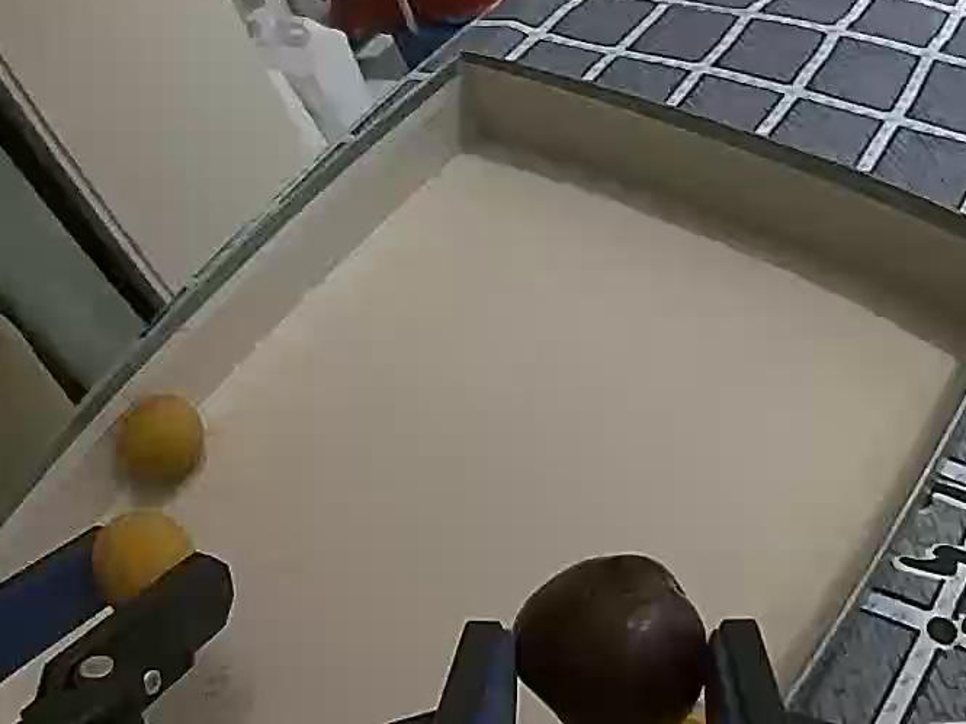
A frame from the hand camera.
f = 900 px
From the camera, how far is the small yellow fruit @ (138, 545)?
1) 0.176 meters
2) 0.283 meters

1

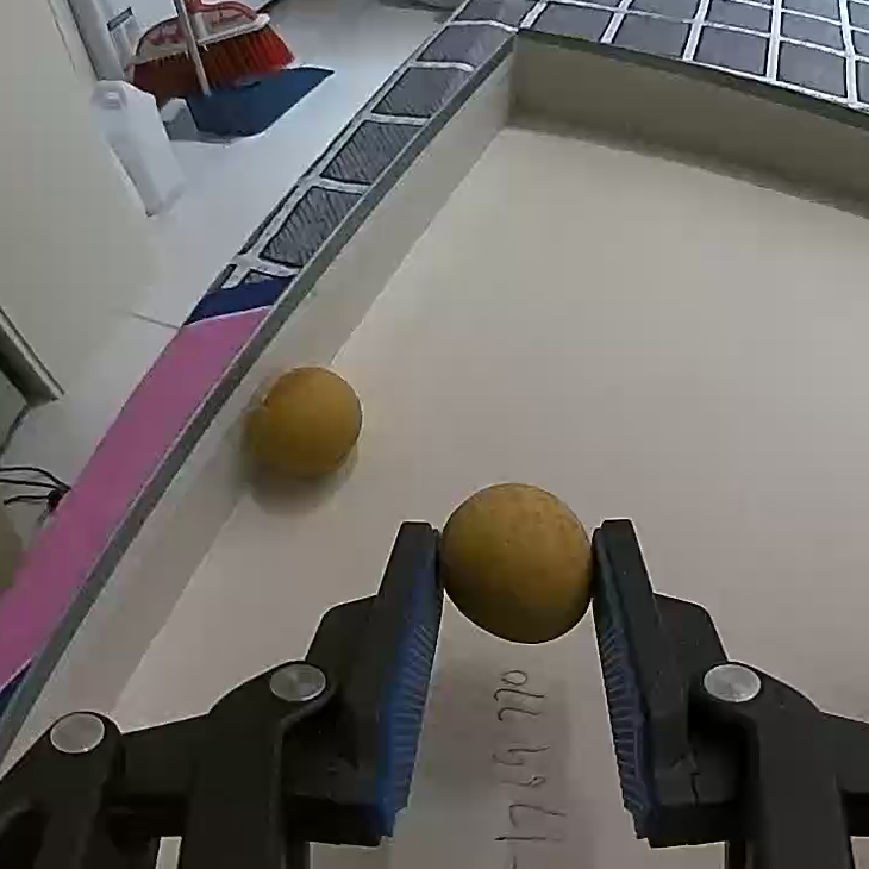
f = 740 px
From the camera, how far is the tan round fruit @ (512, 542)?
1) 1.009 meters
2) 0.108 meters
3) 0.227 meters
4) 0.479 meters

2

